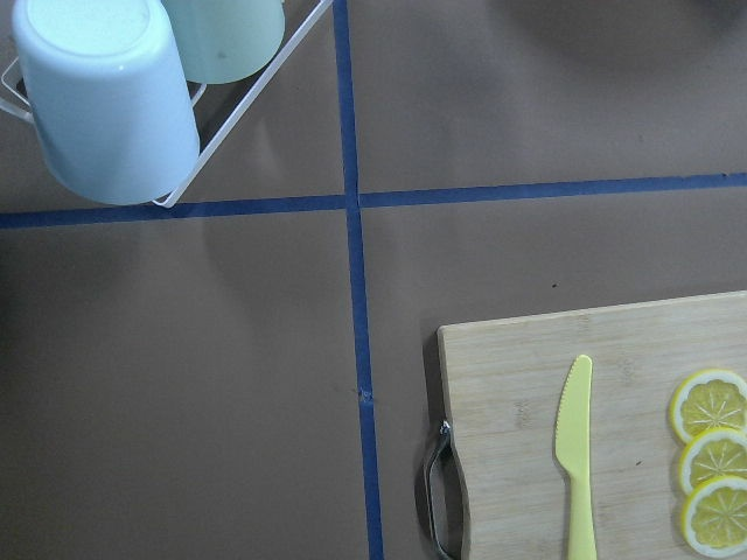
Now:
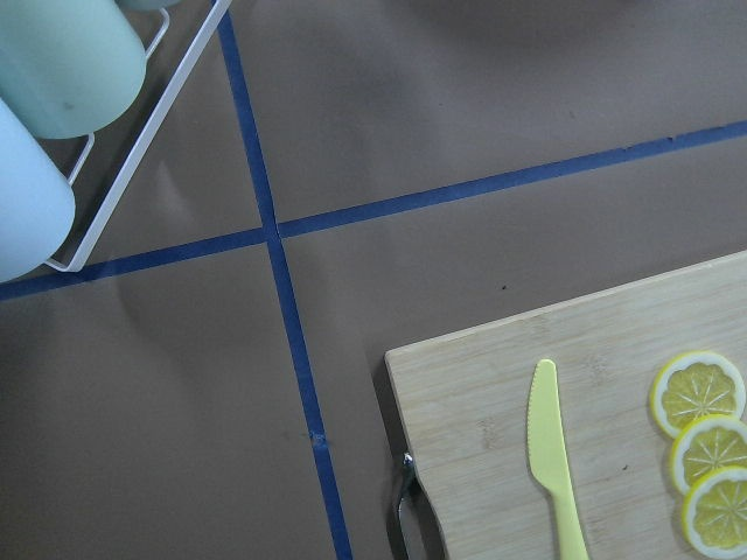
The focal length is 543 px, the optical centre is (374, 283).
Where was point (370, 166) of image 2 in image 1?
[452, 154]
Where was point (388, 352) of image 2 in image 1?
[443, 327]
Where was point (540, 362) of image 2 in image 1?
[579, 357]
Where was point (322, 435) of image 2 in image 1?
[370, 393]
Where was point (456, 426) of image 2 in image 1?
[495, 403]
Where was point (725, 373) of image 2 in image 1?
[740, 393]
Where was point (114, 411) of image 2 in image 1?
[184, 341]
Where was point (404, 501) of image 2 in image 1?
[435, 463]
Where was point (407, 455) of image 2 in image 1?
[446, 422]
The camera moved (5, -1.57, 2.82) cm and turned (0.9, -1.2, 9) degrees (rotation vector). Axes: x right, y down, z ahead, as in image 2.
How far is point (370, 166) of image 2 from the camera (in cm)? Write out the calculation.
In image 1: (452, 154)
Lens distortion: small
Corrected for the turn = (452, 154) rotated by (-0.9, 1.2, -9) degrees = (443, 151)
Parallax in x = 443 - 370 = 73 px
Pixels from centre = 443 - 374 = 69 px
Depth = (focal length * move right - pixels from centre * move ahead) / parallax = (543 * 5 - 69 * 2.82) / 73 = (2715 - 194.58) / 73 = 2520.42 / 73 = 34.5 cm
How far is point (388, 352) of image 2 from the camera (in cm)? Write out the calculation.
In image 1: (443, 327)
Lens distortion: small
Corrected for the turn = (443, 327) rotated by (-0.9, 1.2, -9) degrees = (461, 323)
Parallax in x = 461 - 388 = 73 px
Pixels from centre = 461 - 374 = 87 px
Depth = (focal length * move right - pixels from centre * move ahead) / parallax = (543 * 5 - 87 * 2.82) / 73 = (2715 - 245.34) / 73 = 2469.66 / 73 = 33.8 cm
